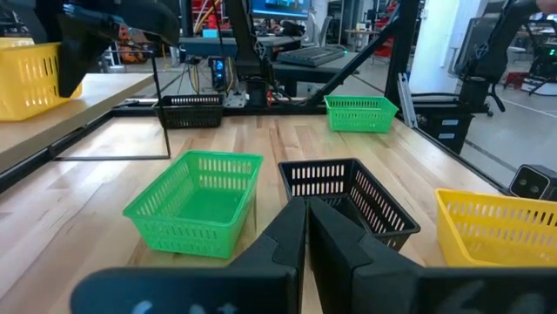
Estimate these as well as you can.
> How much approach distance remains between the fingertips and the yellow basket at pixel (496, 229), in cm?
About 19.3 cm, forward only.
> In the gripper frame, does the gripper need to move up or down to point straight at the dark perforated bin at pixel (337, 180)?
It's down.
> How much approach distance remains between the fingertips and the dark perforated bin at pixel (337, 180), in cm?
About 31.5 cm, forward only.
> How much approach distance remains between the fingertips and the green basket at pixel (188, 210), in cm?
About 27.8 cm, forward only.
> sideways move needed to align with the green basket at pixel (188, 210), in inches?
Around 6.0 in left.
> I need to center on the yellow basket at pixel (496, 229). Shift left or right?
Hmm, right.
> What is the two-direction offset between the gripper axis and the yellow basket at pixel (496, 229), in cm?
It's 25.0 cm right and 13.9 cm down.
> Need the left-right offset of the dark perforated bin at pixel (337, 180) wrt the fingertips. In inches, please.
3.1 in right.
